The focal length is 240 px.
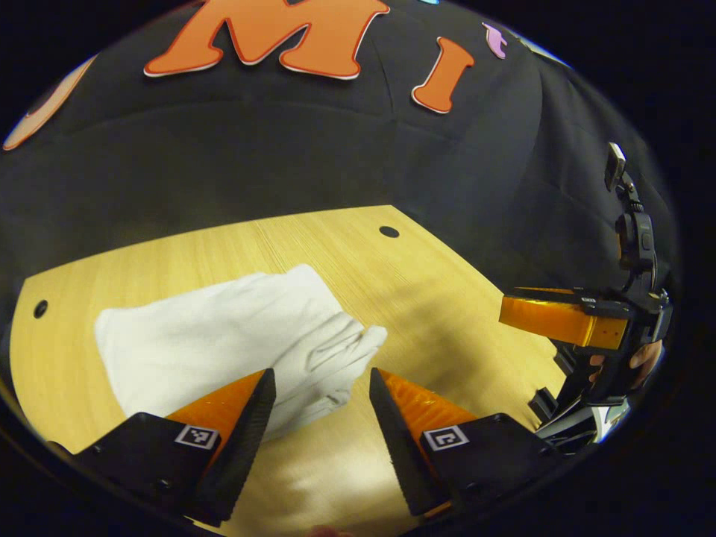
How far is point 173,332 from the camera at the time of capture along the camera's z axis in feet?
0.867

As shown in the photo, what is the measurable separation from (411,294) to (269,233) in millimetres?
346

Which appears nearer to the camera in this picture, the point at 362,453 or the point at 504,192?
the point at 362,453

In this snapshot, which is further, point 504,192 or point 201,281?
point 504,192

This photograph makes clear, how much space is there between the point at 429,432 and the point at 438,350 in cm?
31.6

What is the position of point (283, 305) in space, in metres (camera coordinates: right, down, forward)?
(-0.118, 0.067, 0.363)

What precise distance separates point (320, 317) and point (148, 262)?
39.7 cm

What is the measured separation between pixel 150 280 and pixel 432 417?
514 millimetres

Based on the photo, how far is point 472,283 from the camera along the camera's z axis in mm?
522

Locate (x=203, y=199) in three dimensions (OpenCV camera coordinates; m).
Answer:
(-0.311, -0.167, 0.399)

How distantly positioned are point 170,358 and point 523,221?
0.904 metres

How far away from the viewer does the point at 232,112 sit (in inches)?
11.39

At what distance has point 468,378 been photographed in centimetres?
32.3

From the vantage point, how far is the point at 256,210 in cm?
50.1

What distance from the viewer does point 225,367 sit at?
0.253 meters

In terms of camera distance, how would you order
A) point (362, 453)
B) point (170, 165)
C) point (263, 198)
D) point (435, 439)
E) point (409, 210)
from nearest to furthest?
point (435, 439) < point (362, 453) < point (170, 165) < point (263, 198) < point (409, 210)

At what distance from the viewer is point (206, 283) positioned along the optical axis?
38.1cm

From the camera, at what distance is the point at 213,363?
0.825 ft

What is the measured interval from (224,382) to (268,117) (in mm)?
497

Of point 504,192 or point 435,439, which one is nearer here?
point 435,439

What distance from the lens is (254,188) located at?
451 millimetres

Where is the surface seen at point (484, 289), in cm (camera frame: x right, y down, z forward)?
(30.6, 5.5, 51.5)

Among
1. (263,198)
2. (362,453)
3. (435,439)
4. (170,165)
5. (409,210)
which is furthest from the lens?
(409,210)
